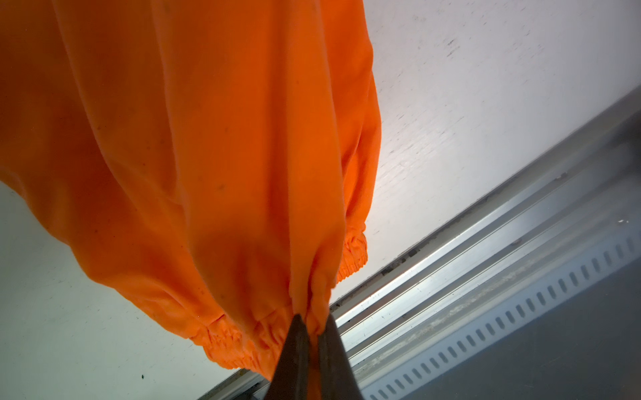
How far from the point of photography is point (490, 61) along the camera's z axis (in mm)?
162

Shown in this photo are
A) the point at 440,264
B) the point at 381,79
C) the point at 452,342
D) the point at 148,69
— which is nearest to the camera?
the point at 148,69

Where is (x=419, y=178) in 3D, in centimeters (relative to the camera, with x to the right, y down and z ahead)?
(8.4, -1.5, 18.4)

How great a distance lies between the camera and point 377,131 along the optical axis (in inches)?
5.86

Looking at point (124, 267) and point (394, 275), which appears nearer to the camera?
point (124, 267)

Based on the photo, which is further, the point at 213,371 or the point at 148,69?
the point at 213,371

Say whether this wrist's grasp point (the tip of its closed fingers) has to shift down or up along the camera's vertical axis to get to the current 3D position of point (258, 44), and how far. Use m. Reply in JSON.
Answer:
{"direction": "up", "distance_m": 0.123}

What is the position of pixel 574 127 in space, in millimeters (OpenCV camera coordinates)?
(204, -52, 177)

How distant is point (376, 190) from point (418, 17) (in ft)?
0.380

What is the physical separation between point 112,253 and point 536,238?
34.0cm

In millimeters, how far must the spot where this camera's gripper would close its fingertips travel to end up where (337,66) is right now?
129

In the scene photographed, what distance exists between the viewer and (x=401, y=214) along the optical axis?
19.3 cm

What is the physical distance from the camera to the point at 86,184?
0.487ft

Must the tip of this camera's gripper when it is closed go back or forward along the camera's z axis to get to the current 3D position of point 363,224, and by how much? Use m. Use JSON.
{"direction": "forward", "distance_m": 0.076}

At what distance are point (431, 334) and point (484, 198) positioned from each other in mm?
139

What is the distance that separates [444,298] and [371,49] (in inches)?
8.50

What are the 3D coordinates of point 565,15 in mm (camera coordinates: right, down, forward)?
(172, -119, 156)

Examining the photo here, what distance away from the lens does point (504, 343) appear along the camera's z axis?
236 mm

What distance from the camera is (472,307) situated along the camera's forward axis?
0.728 ft

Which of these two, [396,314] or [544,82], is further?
[396,314]

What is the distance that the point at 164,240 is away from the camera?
0.153 meters

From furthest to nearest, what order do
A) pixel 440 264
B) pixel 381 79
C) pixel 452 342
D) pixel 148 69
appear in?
pixel 452 342
pixel 440 264
pixel 381 79
pixel 148 69

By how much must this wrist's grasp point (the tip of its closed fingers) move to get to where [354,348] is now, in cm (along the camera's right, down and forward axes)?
(3.8, 9.7, 13.8)

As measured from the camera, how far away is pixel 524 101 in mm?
170

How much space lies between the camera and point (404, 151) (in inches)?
6.99

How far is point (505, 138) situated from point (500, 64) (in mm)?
51
